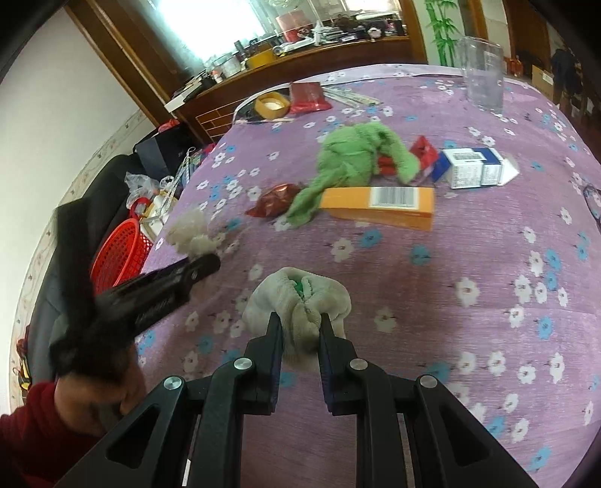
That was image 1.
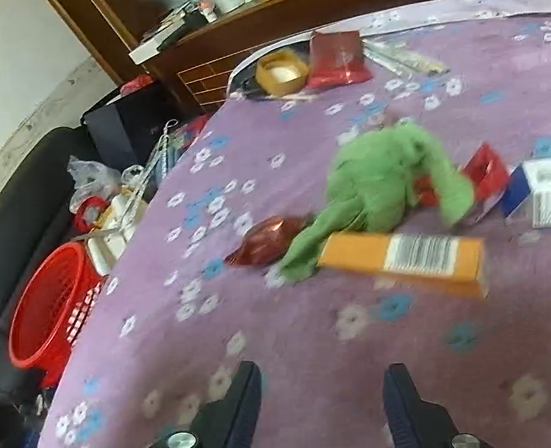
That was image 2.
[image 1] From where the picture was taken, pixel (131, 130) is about 112 cm away.
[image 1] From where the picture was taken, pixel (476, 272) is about 16 cm away.
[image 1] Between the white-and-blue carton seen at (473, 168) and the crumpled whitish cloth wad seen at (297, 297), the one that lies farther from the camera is the white-and-blue carton.
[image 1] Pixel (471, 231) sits 18 cm from the camera.
